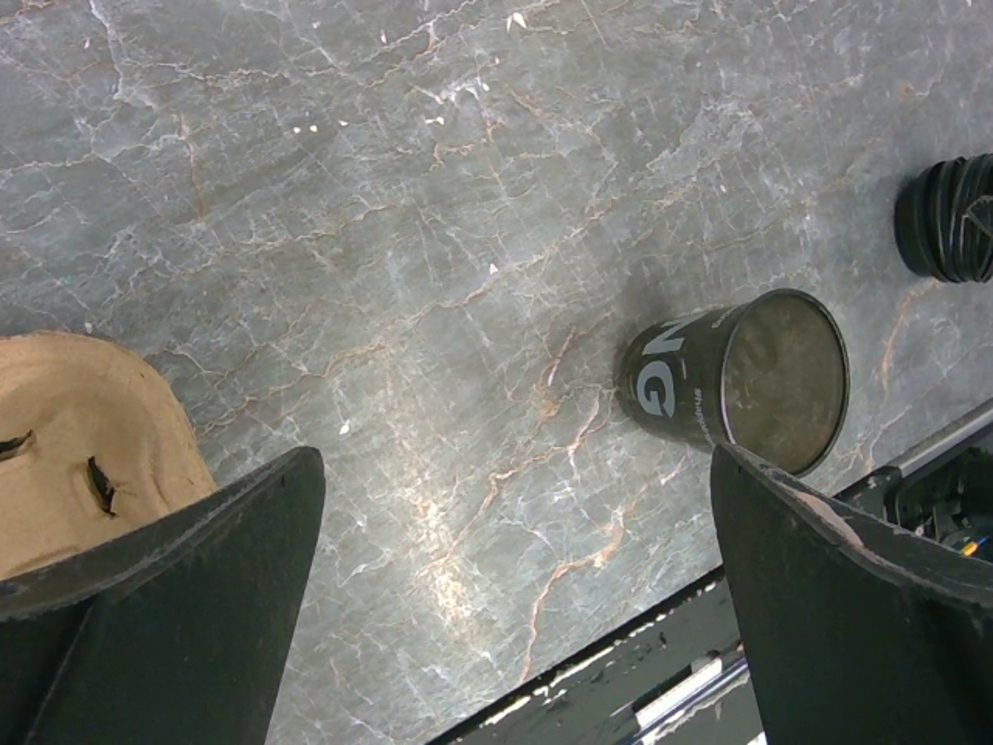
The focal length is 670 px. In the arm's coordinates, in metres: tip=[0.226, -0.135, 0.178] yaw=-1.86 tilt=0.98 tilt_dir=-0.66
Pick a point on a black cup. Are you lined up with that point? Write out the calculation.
Black cup: at (733, 376)
Going straight down, the gripper lands at: (334, 419)
Error right in the picture ≈ 0.151 m
Error up in the picture ≈ 0.018 m
Picture right, in the arm's axes = (cos(yaw), sin(yaw)) = (cos(-1.86), sin(-1.86)) = (-0.285, -0.958)
Picture up, in the arm's axes = (-sin(yaw), cos(yaw)) = (0.958, -0.285)
Move = error right × picture right + error up × picture up = 0.151 × (-0.285, -0.958) + 0.018 × (0.958, -0.285) = (-0.026, -0.150) m
Goal = tip + move = (0.226, -0.135) + (-0.026, -0.150) = (0.200, -0.285) m
Length of the move = √((-0.026)² + (-0.150)²) = 0.152 m
Lined up (within 0.02 m)? 0.152 ≥ 0.02, so no
